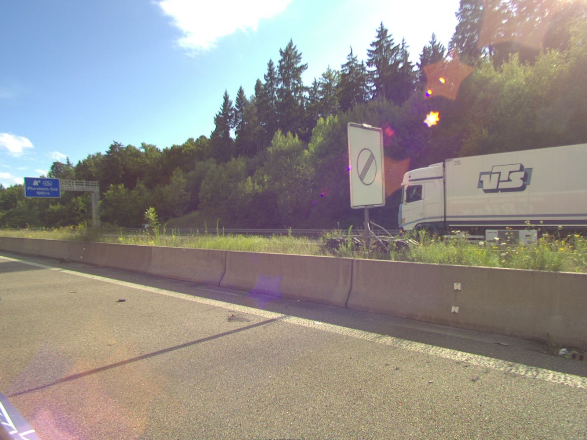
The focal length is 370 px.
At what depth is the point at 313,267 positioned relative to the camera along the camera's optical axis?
23.1 ft

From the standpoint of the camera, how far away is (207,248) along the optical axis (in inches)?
377

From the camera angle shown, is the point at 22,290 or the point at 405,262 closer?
the point at 405,262

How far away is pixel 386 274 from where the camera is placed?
6.06 metres

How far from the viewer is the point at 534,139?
23.4 meters

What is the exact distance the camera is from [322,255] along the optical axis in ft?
23.1

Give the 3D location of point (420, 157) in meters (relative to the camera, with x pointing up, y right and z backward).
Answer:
(4.39, 9.10, -26.34)

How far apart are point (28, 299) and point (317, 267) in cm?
586

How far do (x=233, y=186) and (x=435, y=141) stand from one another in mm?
20765

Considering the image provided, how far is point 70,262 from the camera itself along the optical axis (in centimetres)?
1474

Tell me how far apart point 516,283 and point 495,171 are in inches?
471

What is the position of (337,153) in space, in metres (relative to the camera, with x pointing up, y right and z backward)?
(5.29, 3.59, -29.77)

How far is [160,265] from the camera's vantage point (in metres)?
10.5

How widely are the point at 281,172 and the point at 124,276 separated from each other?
26753 millimetres

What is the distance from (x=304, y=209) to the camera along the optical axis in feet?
124

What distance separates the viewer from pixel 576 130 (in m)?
21.8

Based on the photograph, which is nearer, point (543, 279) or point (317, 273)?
point (543, 279)

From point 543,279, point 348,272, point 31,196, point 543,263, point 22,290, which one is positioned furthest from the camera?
point 31,196

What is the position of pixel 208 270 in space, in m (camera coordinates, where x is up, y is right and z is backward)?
(-1.23, -2.14, -9.14)

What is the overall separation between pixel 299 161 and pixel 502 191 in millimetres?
22269

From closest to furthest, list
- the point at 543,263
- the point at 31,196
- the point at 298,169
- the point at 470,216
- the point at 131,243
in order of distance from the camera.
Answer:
the point at 543,263
the point at 131,243
the point at 470,216
the point at 298,169
the point at 31,196

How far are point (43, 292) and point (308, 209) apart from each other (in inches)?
1133

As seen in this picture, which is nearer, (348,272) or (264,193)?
(348,272)
